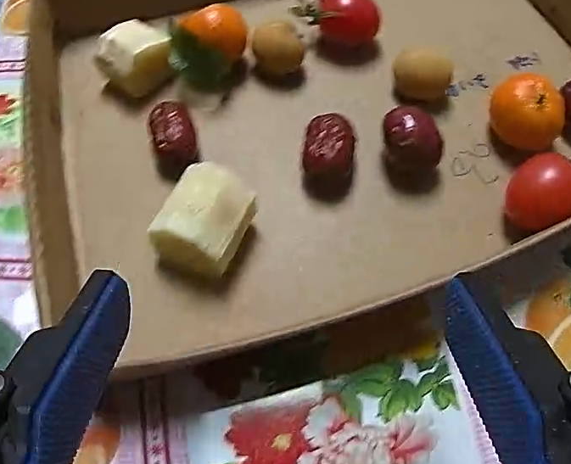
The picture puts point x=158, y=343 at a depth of 18.1cm.
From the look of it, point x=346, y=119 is 21.0cm from the camera.
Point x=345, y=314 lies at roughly 15.4cm from the camera.
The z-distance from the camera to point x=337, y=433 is 17.2cm.
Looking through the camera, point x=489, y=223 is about 20.9cm away.
